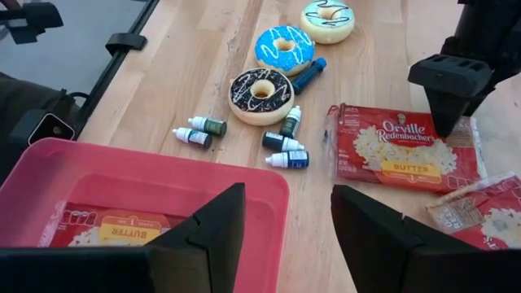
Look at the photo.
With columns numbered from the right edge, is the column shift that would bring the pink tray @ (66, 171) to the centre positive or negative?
Negative

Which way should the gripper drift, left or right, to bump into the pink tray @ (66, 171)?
Left

